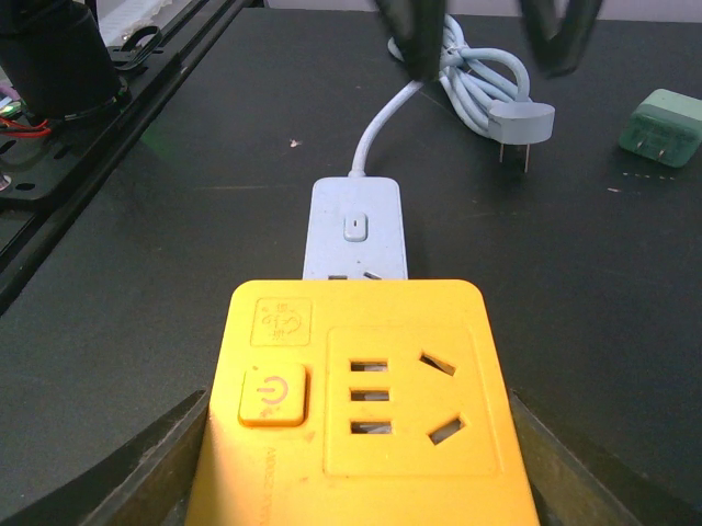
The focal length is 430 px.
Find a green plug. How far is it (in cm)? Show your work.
Position in the image: (661, 132)
Endpoints: (654, 159), (677, 93)
Apparent size = √((677 − 654)² + (159 − 93)²) = 70 px
Physical size ≈ 4.5 cm
Distance = focal length × physical size ÷ apparent size = 430 × 4.5 ÷ 70 = 27.6 cm
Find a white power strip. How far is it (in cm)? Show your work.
Position in the image: (354, 235)
Endpoints: (308, 227), (403, 227)
Apparent size = 403 − 308 = 95 px
Physical size ≈ 4.2 cm
Distance = focal length × physical size ÷ apparent size = 430 × 4.2 ÷ 95 = 19.0 cm
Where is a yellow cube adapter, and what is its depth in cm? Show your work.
Position in the image: (359, 408)
Endpoints: (210, 403), (507, 403)
Apparent size = 507 − 210 = 297 px
Physical size ≈ 5.6 cm
Distance = focal length × physical size ÷ apparent size = 430 × 5.6 ÷ 297 = 8.1 cm
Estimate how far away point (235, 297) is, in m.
0.097
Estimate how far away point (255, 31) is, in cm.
42.1
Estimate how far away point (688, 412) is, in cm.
16.4
